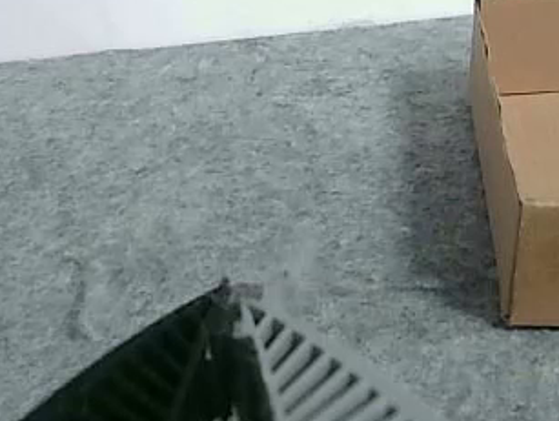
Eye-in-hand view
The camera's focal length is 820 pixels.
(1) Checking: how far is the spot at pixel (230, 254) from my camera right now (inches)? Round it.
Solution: It's roughly 12in from the lens.
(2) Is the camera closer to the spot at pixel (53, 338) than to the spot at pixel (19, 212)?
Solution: Yes.
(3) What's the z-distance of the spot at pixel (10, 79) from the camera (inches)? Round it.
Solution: 18in.
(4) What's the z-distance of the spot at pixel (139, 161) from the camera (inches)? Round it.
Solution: 15in or so.
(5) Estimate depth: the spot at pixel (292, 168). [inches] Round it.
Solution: Depth: 14in.
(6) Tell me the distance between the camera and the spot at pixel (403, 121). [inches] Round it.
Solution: The depth is 15in.
